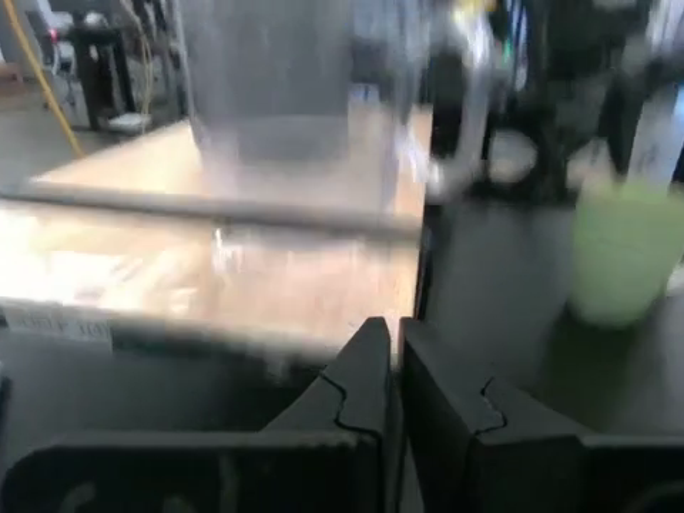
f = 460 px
1. Verify: the spot at pixel (100,409) has smaller depth from the camera than the spot at pixel (533,113).
Yes
2. Depth difference? the spot at pixel (49,27) vs. the spot at pixel (646,252). A rough figure will do.
3418 millimetres
3. What distance separates the spot at pixel (423,431) from the camera? A rough figure will do.
81 millimetres
4. From the camera's point of view, is the spot at pixel (677,238) or the spot at pixel (358,381) farther away?
The spot at pixel (677,238)
5. So how far is the spot at pixel (646,252) from the spot at pixel (533,113)? A rough figure will do.
141 millimetres
